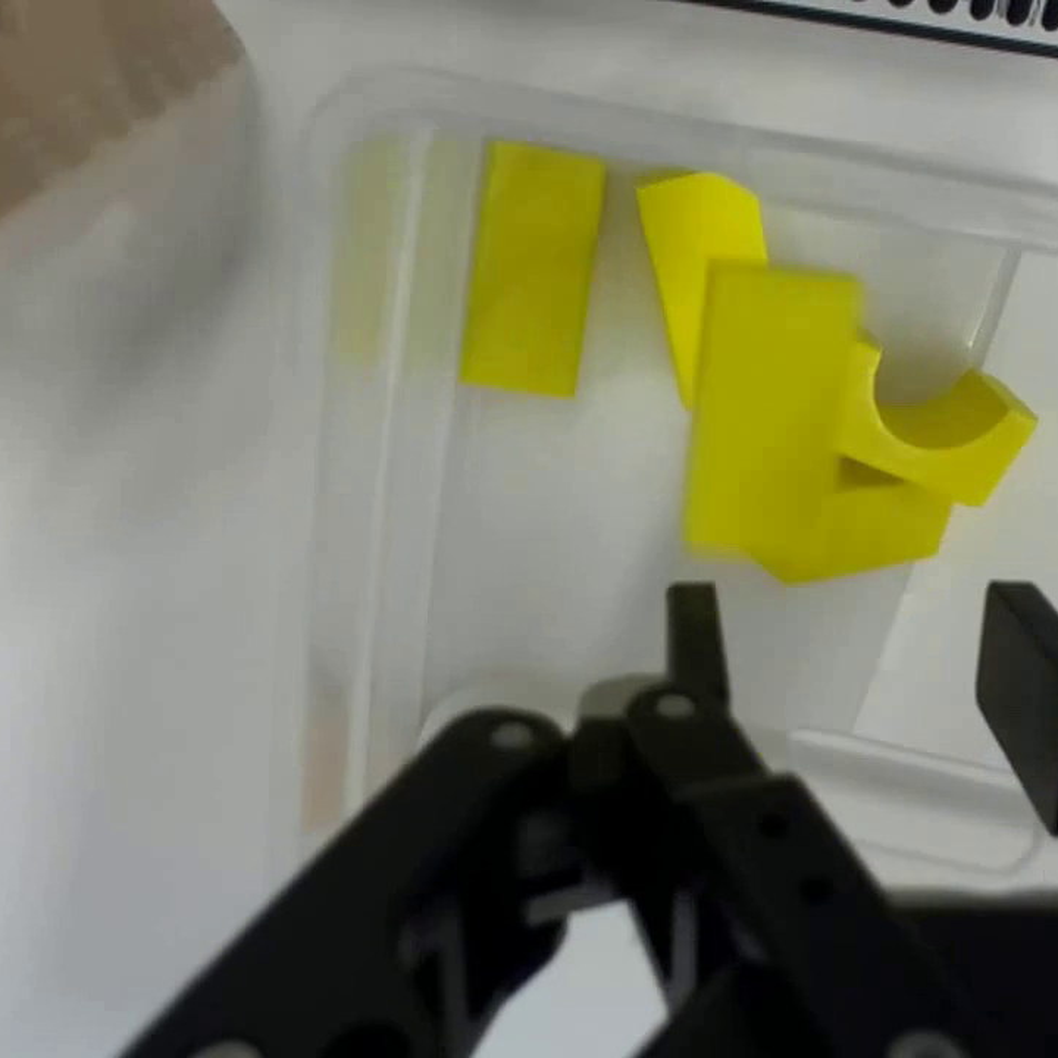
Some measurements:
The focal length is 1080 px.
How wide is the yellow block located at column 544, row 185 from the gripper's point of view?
About 28 millimeters
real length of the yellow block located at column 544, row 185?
About 59 millimeters
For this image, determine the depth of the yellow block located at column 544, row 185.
About 252 millimeters
